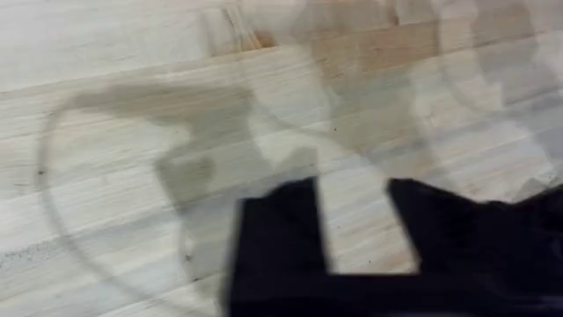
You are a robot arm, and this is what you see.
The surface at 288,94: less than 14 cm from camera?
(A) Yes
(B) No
B
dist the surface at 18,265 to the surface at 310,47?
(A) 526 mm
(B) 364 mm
B
